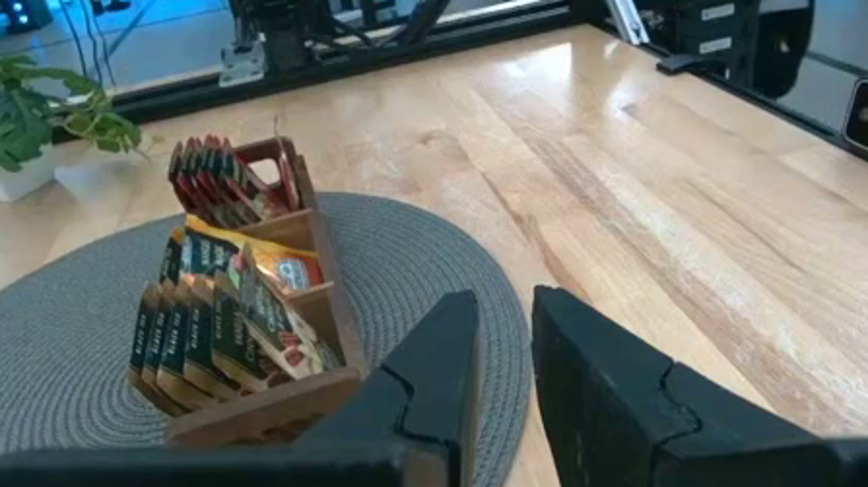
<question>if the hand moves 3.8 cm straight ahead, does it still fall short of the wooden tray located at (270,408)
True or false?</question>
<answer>True.</answer>
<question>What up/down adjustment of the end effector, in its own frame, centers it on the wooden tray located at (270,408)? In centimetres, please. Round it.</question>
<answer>down by 10</answer>
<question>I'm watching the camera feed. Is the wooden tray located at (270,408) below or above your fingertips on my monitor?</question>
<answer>Below.</answer>
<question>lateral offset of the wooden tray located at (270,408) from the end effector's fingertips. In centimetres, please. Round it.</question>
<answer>left by 7</answer>
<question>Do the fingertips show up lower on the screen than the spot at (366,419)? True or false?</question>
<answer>False.</answer>
